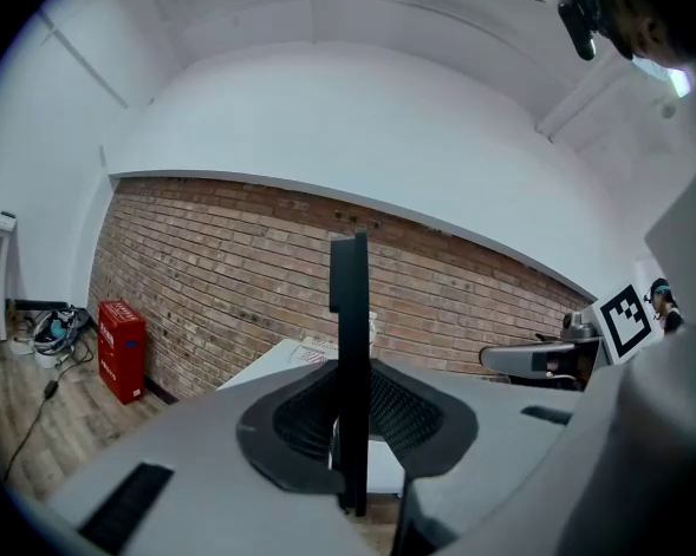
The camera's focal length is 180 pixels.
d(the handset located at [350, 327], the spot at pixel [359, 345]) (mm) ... 12
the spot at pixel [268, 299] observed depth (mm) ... 796
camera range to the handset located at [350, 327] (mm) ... 100
